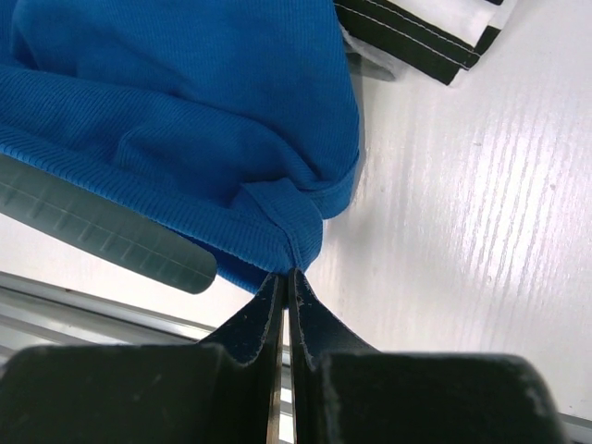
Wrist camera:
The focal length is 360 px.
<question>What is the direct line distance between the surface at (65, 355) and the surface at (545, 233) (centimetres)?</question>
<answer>~19.7 centimetres</answer>
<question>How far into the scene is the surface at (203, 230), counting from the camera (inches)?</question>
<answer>Approximately 5.5 inches.</answer>
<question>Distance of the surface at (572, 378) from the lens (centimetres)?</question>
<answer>I'd estimate 17.9 centimetres.</answer>
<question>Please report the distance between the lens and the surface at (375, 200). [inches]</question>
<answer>7.6 inches.</answer>
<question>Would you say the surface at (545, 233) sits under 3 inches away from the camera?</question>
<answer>no</answer>
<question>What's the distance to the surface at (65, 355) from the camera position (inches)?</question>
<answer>About 1.3 inches from the camera.</answer>
